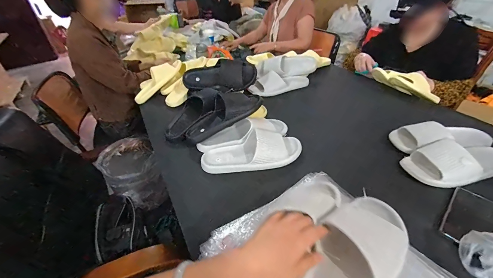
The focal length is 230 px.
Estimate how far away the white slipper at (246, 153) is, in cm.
64.3
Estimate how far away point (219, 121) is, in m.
0.683
